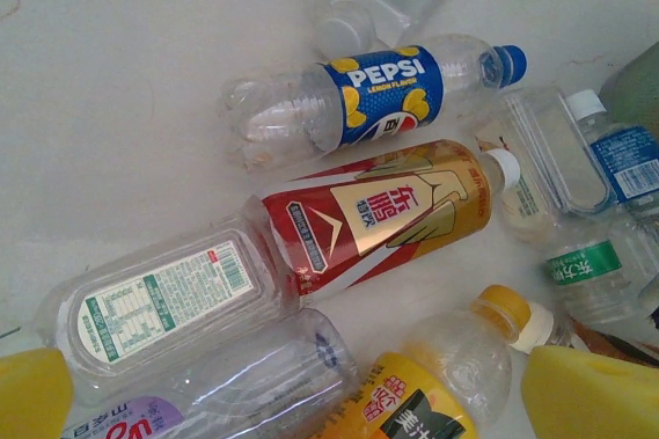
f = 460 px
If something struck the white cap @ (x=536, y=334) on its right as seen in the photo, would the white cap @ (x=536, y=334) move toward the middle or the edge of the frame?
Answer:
The middle.
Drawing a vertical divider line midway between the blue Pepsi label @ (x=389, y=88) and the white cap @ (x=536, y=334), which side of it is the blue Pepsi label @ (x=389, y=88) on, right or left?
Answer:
Left.
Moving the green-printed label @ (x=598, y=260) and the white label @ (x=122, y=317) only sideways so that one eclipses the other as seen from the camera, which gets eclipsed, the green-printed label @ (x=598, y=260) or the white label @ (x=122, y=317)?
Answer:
The green-printed label.
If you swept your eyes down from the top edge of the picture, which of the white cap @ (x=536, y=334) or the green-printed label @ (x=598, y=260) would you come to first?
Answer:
The green-printed label.
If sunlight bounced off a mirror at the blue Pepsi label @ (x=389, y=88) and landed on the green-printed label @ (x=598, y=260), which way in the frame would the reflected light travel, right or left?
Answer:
Right.
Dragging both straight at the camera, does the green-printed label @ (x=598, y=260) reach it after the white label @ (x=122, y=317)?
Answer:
Yes.
